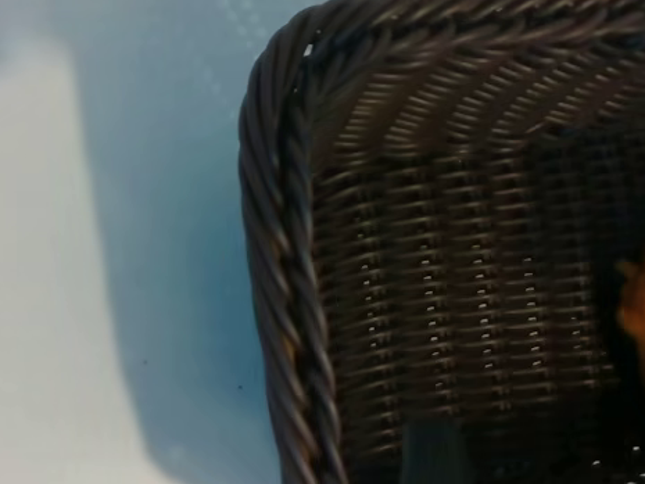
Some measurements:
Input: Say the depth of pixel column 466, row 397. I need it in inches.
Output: Approximately 9.9 inches.
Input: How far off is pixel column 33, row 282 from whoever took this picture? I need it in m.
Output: Around 0.205 metres.
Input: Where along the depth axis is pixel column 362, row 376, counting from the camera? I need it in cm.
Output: About 23.6 centimetres from the camera.
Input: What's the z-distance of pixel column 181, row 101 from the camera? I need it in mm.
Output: Estimated at 219 millimetres.
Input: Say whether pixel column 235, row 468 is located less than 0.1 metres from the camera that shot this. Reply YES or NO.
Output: NO
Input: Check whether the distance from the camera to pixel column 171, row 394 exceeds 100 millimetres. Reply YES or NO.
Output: YES
